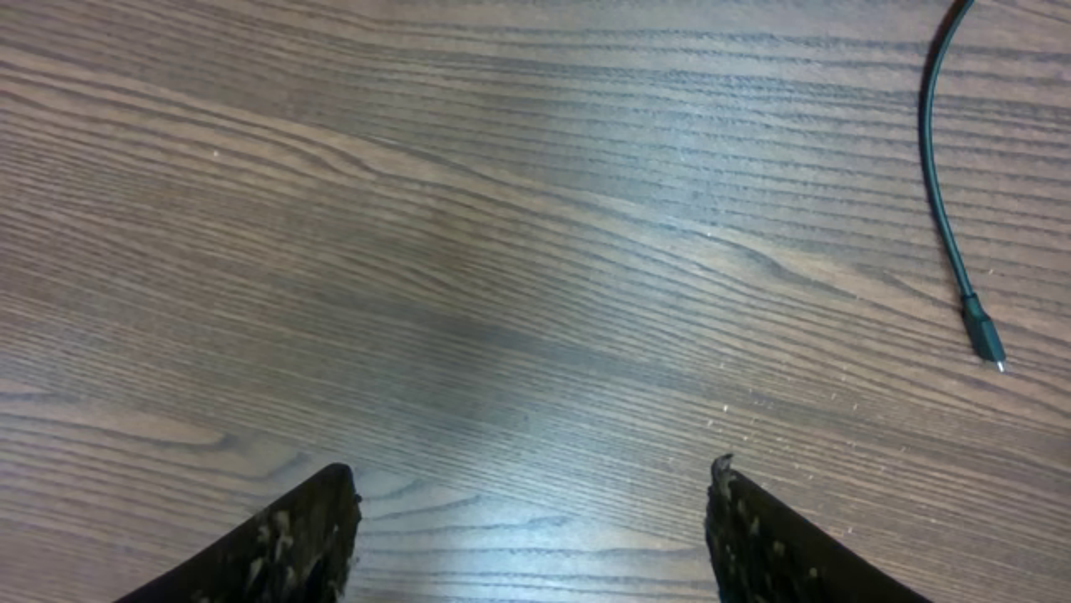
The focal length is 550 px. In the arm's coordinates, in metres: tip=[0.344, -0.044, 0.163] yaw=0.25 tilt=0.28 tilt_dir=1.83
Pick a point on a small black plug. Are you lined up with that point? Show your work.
Small black plug: pixel (979, 325)
Spot straight below the gripper: (535, 309)
Gap right in the image ≈ 0.213 m
Gap up in the image ≈ -0.003 m
Image right, in the arm's axes = (cos(yaw), sin(yaw)) = (cos(0.25), sin(0.25)) = (0.969, 0.247)
Image up, in the arm's axes = (-sin(yaw), cos(yaw)) = (-0.247, 0.969)
Move = gap right * image right + gap up * image up = 0.213 * (0.969, 0.247) + (-0.003) * (-0.247, 0.969) = (0.207, 0.050) m
Target = tip + move = (0.344, -0.044) + (0.207, 0.050) = (0.551, 0.006) m
Length of the move = sqrt(0.207^2 + 0.050^2) = 0.213 m
Lined up (within 0.02 m)? 0.213 >= 0.02, so no
